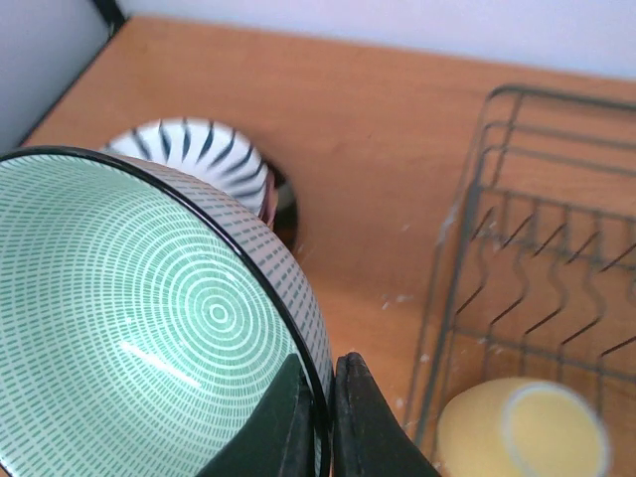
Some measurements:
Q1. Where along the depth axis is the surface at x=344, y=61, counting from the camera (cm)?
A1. 55.0 centimeters.

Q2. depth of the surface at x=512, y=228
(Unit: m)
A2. 0.407 meters.

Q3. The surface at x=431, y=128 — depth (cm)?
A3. 47.9 centimeters.

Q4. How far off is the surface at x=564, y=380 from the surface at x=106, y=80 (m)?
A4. 0.683 meters.

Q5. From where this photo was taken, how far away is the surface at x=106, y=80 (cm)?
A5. 57.5 centimeters.

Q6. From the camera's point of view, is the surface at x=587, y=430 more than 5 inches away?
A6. Yes.

